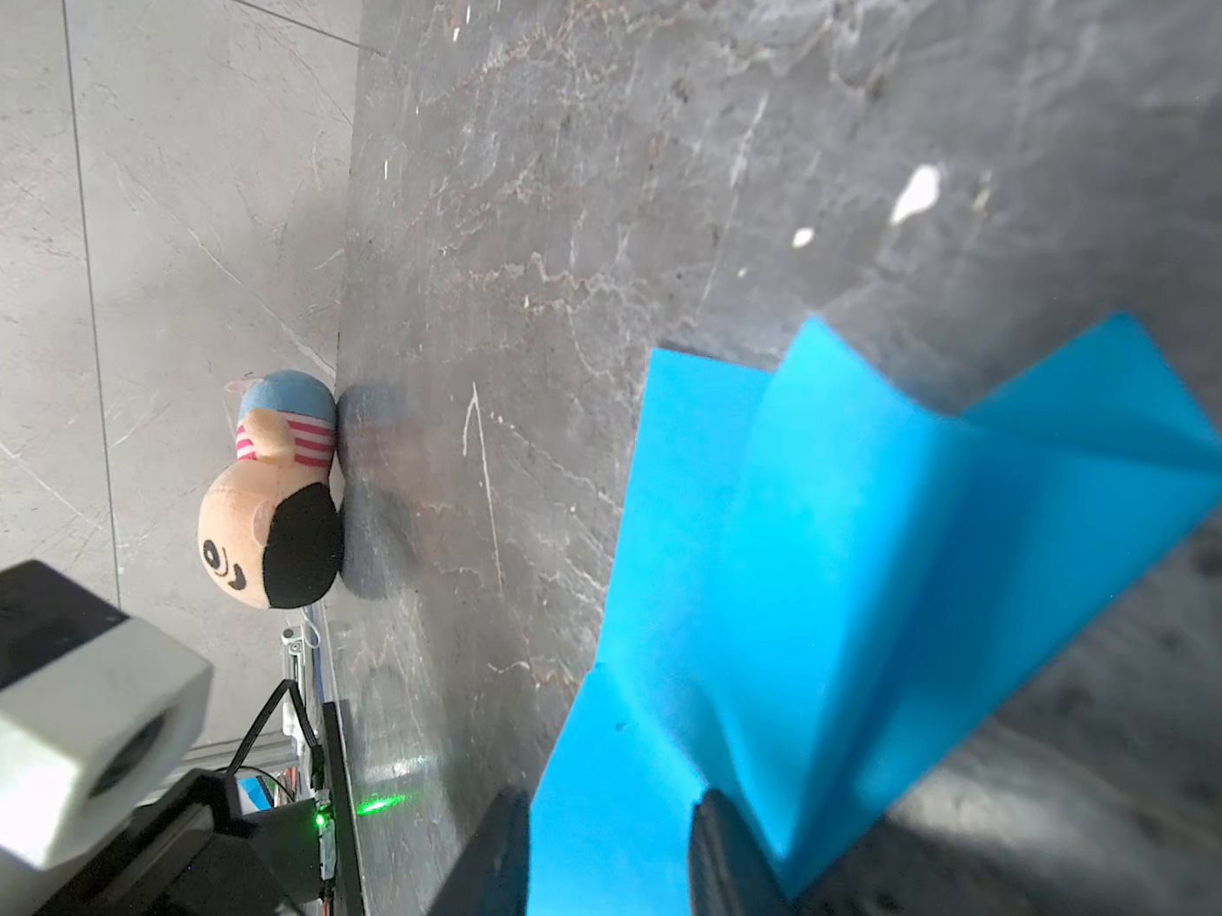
### If the image were cropped to keep only x >= width / 2, would the plush doll near (272, 538) be cut out?
Yes

### To reach the blue paper near (867, 553) from the image centre, should the gripper move away from or towards the image's right edge?
Towards

